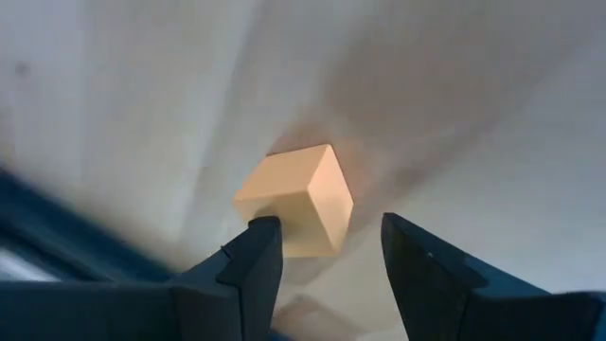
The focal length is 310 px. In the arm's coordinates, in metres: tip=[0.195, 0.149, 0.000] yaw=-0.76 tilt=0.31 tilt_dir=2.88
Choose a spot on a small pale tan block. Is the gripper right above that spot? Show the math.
Small pale tan block: at (298, 197)
Spot straight below the gripper: (334, 227)
Offset right in the image ≈ -0.009 m
Offset up in the image ≈ 0.019 m
Image right, in the arm's axes = (cos(yaw), sin(yaw)) = (cos(-0.76), sin(-0.76)) = (0.725, -0.689)
Image up, in the arm's axes = (-sin(yaw), cos(yaw)) = (0.689, 0.725)
Move = offset right * image right + offset up * image up = -0.009 * (0.725, -0.689) + 0.019 * (0.689, 0.725) = (0.007, 0.020) m
New position = tip + move = (0.195, 0.149) + (0.007, 0.020) = (0.202, 0.169) m
Distance to move = sqrt(0.007^2 + 0.020^2) = 0.021 m
Lined up (within 0.02 m)? 0.021 >= 0.02, so no
